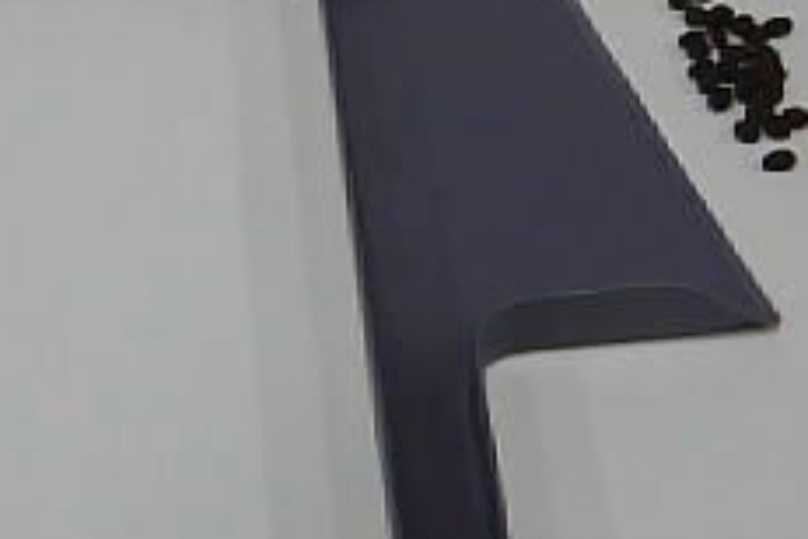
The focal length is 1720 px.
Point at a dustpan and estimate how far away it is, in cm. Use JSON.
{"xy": [515, 155], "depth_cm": 50.2}
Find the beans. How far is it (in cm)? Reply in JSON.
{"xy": [746, 75], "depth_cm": 51.6}
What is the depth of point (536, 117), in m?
0.511
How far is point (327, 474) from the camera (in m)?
0.435
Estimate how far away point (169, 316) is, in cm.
47.2
